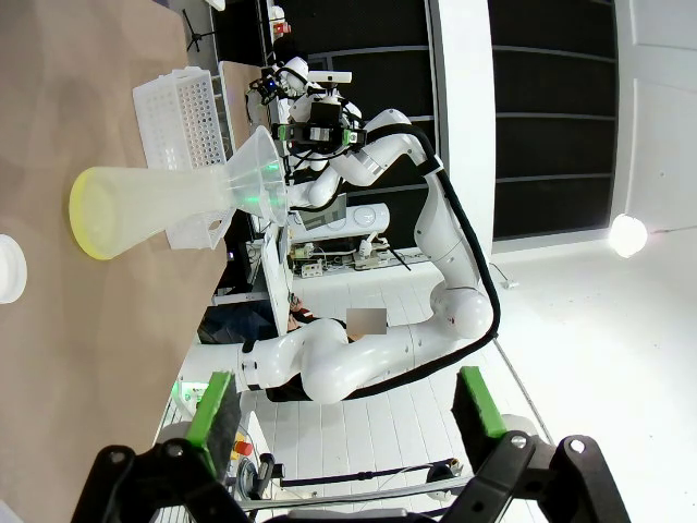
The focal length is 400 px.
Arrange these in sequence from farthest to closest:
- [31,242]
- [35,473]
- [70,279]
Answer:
1. [70,279]
2. [31,242]
3. [35,473]

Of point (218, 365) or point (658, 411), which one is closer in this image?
point (218, 365)

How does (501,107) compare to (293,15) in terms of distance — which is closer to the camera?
(293,15)

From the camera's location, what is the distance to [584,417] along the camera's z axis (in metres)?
2.432

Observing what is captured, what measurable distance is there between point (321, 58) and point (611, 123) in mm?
3639

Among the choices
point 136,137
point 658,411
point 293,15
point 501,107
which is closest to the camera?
point 136,137

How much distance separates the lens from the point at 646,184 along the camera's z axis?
3792 millimetres

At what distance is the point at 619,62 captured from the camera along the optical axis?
3.536 m

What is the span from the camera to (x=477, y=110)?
382.0 centimetres

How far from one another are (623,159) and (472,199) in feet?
7.371

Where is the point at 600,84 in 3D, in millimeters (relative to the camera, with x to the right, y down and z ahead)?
(3067, -2220, 3704)

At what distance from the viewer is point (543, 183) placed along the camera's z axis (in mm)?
4425

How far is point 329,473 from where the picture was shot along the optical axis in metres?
2.455

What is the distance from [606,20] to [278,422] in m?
5.495

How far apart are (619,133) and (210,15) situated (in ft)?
16.667

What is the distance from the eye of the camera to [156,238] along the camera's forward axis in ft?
1.784

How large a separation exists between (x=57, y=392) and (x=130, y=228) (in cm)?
17.5

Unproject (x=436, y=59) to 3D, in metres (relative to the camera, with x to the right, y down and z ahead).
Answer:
(0.926, -2.164, 3.633)

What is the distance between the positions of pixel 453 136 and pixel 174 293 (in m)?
3.945

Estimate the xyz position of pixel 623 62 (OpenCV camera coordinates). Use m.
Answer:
(3.355, -2.492, 3.466)

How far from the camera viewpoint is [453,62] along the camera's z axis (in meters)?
3.535

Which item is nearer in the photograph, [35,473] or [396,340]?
[35,473]

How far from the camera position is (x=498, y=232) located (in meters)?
4.765
